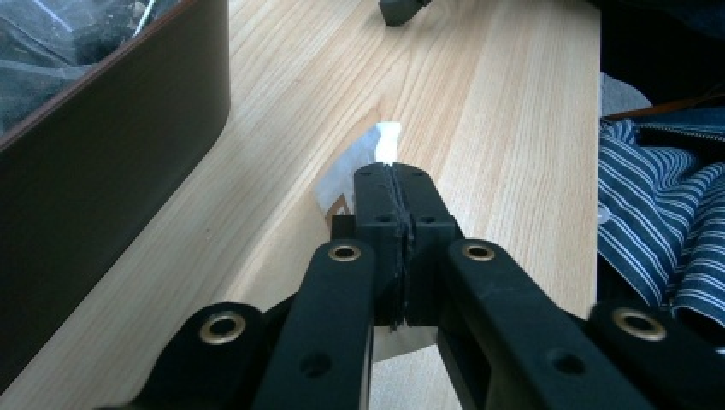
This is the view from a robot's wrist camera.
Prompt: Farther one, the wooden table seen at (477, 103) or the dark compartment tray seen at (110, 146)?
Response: The wooden table.

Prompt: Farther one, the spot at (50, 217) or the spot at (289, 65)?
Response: The spot at (289, 65).

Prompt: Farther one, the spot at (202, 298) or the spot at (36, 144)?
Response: The spot at (202, 298).

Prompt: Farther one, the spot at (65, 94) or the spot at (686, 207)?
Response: The spot at (686, 207).

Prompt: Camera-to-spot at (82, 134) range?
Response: 0.076 m.

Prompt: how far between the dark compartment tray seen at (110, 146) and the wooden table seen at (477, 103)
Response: 0.170 m.

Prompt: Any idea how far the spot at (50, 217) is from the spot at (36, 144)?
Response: 0.020 m.

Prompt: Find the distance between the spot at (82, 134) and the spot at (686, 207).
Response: 0.271 m.

